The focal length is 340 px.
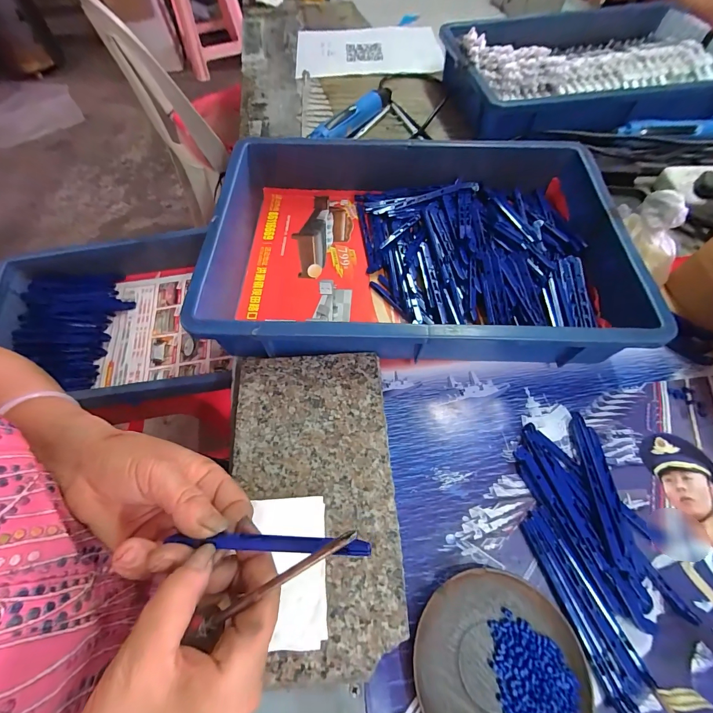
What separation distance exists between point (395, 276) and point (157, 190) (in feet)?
5.56

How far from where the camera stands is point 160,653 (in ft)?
0.50

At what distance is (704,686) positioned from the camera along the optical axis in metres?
0.24

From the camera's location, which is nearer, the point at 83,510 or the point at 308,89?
the point at 83,510

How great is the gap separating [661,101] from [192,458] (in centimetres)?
74.2

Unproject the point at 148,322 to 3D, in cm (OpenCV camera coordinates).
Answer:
(-36.2, -6.0, 58.7)

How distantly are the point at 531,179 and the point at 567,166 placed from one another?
0.04 m

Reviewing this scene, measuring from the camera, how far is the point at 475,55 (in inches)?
21.01

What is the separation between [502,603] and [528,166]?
0.48 meters

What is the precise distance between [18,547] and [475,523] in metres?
0.30

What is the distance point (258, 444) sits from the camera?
0.963 ft

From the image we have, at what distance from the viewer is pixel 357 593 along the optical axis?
243mm

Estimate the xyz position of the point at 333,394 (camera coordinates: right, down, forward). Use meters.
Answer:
(-0.021, 0.036, 0.316)

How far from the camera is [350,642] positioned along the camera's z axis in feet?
0.75

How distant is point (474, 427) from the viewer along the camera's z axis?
1.073ft

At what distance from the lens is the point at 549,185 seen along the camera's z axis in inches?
17.62

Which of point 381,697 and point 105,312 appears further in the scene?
point 105,312

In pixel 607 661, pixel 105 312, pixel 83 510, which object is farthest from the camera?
pixel 105 312

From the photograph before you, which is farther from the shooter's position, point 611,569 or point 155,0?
point 155,0

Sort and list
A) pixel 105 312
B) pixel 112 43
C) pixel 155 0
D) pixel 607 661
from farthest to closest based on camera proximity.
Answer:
pixel 155 0
pixel 112 43
pixel 105 312
pixel 607 661

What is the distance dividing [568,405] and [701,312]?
233 millimetres

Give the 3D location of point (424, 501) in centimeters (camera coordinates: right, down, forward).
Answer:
(6.0, 12.7, 29.5)

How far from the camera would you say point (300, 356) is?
1.096 feet
